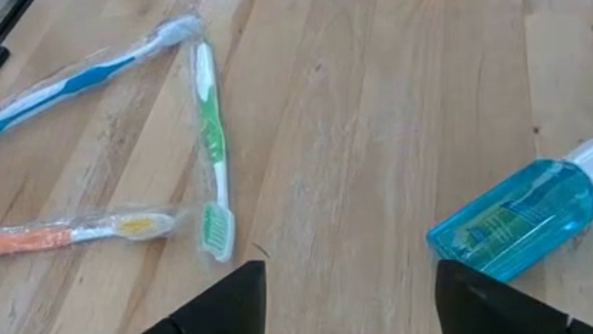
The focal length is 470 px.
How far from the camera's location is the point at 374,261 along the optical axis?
0.213 metres

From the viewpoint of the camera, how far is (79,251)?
25.8 centimetres

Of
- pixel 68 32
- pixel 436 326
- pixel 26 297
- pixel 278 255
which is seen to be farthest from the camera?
pixel 68 32

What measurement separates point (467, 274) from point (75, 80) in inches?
12.85

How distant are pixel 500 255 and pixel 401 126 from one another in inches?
3.79

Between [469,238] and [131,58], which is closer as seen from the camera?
[469,238]

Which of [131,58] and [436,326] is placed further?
[131,58]

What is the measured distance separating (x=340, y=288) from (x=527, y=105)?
0.462ft

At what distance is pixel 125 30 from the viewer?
380mm

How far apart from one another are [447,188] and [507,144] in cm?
4.0

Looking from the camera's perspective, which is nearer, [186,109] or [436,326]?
[436,326]

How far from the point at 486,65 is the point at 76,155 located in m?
0.262

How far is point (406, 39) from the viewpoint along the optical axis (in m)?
0.298

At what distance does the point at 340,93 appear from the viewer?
0.284m

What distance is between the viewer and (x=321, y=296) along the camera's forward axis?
210 mm

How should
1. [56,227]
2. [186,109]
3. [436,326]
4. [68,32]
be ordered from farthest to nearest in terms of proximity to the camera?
[68,32]
[186,109]
[56,227]
[436,326]

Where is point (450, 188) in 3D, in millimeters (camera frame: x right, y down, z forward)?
(76, 11, 227)

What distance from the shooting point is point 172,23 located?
362mm

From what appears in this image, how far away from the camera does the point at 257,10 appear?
1.162ft

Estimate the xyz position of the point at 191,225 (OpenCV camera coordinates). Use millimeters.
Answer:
(-57, 32, 250)

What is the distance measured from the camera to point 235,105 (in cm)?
29.8

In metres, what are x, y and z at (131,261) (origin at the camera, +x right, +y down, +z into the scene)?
(-0.088, 0.051, 0.245)

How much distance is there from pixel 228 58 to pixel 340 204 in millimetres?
149
